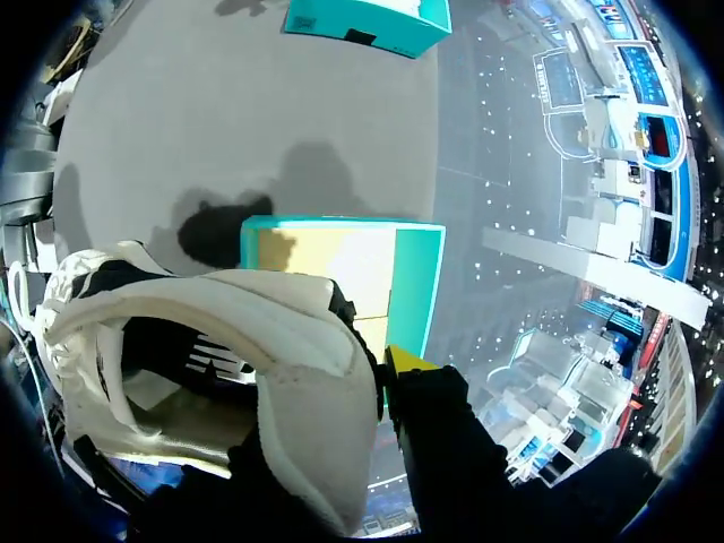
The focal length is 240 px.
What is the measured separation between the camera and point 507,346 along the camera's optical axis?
802 millimetres

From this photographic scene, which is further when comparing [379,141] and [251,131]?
[379,141]

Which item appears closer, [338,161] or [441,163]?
[338,161]

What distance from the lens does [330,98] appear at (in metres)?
0.379

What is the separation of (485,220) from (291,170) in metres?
0.495

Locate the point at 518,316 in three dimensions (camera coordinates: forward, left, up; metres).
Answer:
(0.774, -0.581, -0.213)

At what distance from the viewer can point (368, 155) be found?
434mm

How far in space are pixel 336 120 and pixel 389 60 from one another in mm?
205

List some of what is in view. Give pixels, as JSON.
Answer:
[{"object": "white shoe", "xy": [250, 341]}]

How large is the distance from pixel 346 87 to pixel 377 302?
45.3cm

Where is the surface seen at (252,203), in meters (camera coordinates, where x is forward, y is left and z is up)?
(0.381, 0.201, 0.102)

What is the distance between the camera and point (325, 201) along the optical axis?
428 millimetres

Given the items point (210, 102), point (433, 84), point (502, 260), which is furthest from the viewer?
point (502, 260)

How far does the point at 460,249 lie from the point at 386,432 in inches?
26.19

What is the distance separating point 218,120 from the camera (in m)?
0.315

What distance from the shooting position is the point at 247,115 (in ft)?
1.094

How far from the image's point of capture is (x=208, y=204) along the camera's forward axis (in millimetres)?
350

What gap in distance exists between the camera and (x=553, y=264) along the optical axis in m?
0.801
